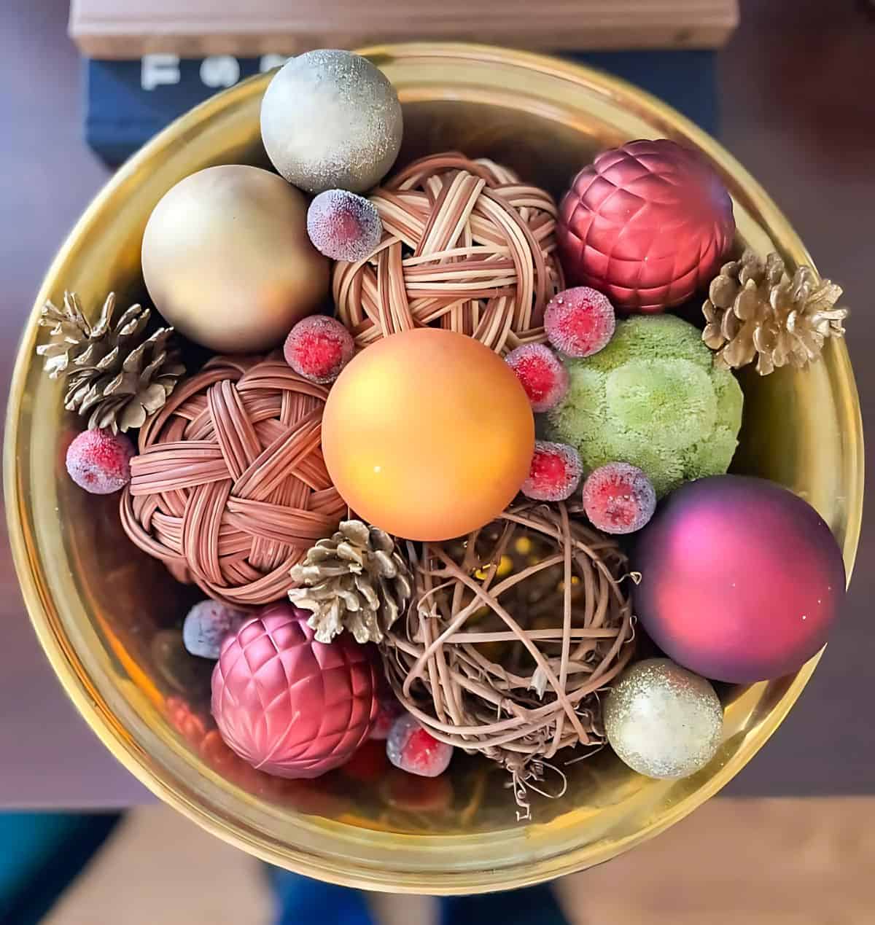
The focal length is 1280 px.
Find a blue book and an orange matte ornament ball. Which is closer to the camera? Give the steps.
Blue book: at (190, 82), depth ≈ 57.3 cm
Orange matte ornament ball: at (427, 435), depth ≈ 42.2 cm
Comparison: 42.2 < 57.3
Closer to the camera: orange matte ornament ball
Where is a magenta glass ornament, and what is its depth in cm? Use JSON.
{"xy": [738, 579], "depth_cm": 44.0}
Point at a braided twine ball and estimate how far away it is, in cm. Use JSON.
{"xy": [514, 635], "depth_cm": 46.0}
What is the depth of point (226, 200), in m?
0.462
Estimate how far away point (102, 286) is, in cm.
48.5
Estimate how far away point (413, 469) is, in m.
0.424
